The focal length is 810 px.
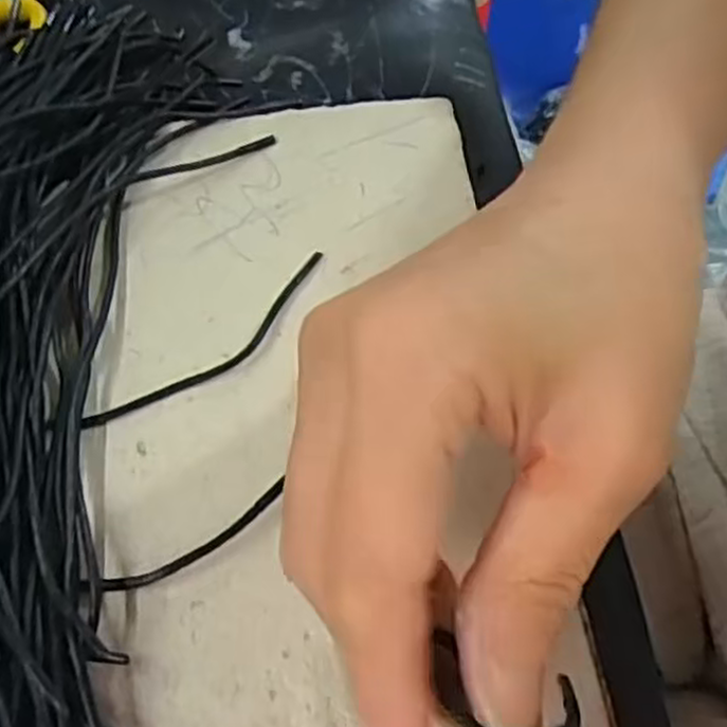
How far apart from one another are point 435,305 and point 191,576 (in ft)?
0.387

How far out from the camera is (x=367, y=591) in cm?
13.6

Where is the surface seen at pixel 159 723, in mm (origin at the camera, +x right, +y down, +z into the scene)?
(-51, 90, 203)

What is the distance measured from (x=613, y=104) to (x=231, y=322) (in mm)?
127

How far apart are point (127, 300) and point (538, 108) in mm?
1186

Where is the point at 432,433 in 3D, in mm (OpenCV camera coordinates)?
(11, 12, 137)

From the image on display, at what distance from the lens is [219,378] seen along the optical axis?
248 millimetres

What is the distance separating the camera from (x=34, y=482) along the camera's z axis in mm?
222

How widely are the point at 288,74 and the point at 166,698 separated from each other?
0.250 m

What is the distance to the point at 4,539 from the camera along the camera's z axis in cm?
20.8

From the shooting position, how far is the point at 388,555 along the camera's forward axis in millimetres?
136

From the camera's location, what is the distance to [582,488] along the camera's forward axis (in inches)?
5.90

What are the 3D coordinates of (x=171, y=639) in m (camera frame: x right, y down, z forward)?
(-0.051, 0.073, 0.213)

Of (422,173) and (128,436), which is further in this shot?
(422,173)

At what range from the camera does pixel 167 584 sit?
0.218m

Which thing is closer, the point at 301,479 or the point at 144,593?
the point at 301,479

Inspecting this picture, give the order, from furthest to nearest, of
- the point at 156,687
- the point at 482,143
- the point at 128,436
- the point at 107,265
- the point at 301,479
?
the point at 482,143, the point at 107,265, the point at 128,436, the point at 156,687, the point at 301,479

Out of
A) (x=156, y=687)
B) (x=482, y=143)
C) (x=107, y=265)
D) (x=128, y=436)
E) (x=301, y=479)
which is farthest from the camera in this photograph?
(x=482, y=143)

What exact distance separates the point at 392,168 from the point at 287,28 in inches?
4.61

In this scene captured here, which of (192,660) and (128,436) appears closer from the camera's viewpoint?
(192,660)

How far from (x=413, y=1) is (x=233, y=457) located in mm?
243

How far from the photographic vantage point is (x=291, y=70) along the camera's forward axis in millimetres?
343

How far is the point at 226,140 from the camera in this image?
0.296 m
